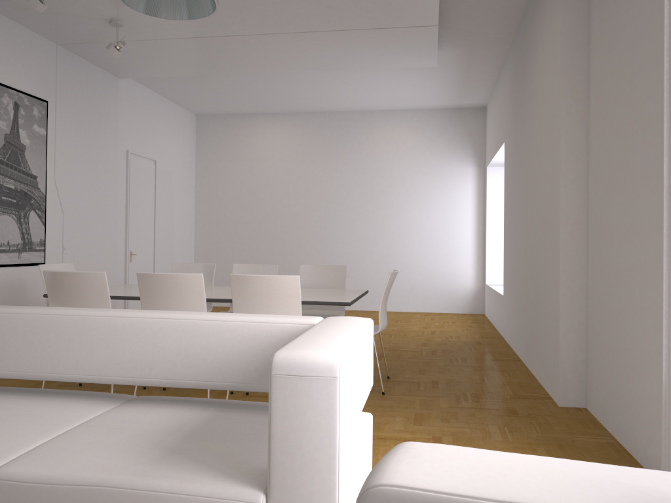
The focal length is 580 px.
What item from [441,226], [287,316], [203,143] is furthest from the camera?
[203,143]

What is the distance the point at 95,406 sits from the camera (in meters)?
2.12

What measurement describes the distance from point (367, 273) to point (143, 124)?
4.40 metres

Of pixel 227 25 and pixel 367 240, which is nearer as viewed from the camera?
pixel 227 25

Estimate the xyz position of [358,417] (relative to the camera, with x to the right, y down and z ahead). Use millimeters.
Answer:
(67, 526, 1714)

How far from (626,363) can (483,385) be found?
1609mm

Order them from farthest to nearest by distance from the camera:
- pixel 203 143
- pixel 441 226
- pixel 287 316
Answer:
pixel 203 143, pixel 441 226, pixel 287 316

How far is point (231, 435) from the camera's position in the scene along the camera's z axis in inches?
71.4

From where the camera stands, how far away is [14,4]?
539 cm

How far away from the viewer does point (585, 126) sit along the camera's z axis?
4.11 meters

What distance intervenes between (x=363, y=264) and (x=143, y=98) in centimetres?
446

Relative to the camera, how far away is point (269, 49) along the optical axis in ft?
21.4

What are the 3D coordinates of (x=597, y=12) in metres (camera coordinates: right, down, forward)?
(1.75, -1.52, 3.88)

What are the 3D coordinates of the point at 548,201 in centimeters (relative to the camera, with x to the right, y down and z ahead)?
(166, -30, 453)

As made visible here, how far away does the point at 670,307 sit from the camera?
8.61 feet

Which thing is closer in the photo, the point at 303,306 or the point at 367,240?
the point at 303,306

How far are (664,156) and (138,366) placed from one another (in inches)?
96.0

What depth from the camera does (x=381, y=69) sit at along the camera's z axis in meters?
7.79

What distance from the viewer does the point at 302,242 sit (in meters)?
10.3

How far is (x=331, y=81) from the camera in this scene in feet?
27.6

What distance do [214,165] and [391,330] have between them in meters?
4.84

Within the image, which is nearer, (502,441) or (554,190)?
(502,441)

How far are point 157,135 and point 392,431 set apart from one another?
7.08m
